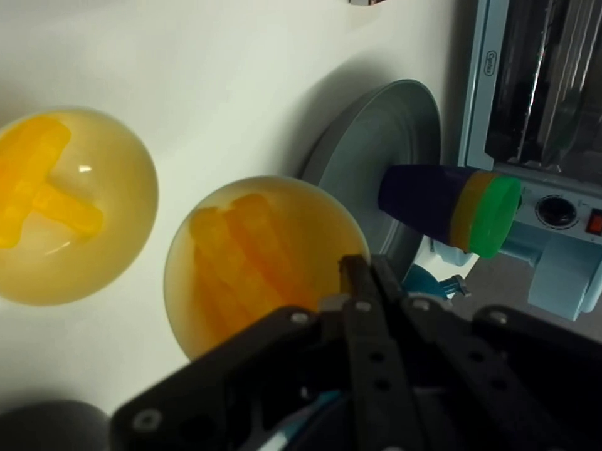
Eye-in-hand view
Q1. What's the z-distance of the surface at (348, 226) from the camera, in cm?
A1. About 17.2 cm.

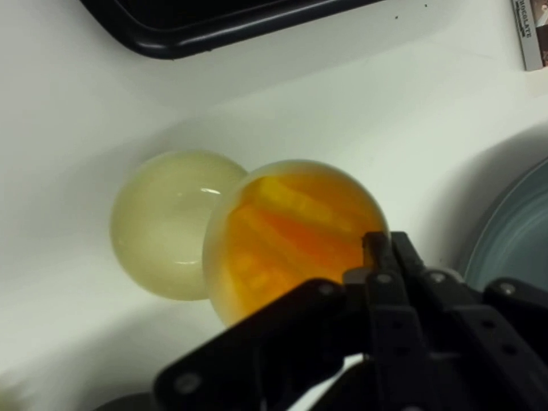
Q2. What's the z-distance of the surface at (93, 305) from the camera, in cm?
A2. About 26.3 cm.

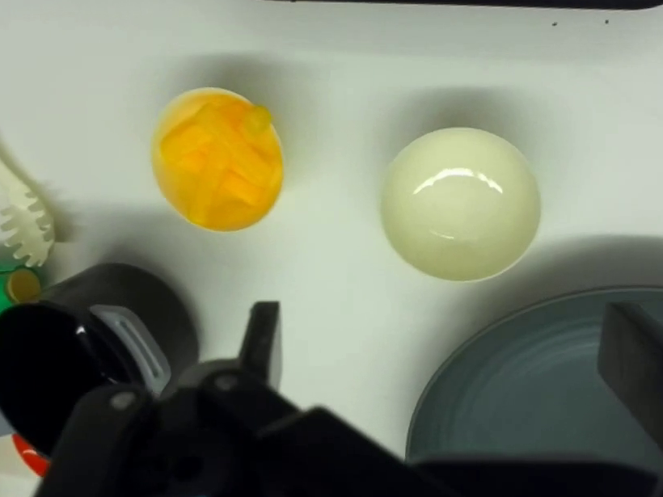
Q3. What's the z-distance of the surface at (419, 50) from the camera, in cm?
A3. About 32.1 cm.

